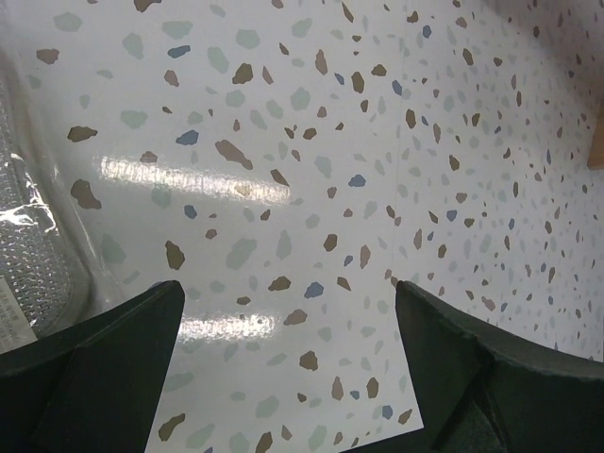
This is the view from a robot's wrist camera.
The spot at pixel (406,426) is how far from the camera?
0.354 metres.

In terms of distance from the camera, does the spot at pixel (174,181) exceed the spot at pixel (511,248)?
No.

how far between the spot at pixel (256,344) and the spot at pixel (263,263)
Around 0.060 metres.

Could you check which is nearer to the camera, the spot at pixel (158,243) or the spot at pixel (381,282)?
Should be the spot at pixel (158,243).

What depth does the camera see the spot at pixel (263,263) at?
Approximately 0.274 metres.

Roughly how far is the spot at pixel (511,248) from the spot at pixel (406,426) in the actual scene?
I'd say 0.253 metres.

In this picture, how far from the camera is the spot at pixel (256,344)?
That's 0.270 metres.

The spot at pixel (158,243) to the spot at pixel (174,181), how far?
About 0.042 metres.

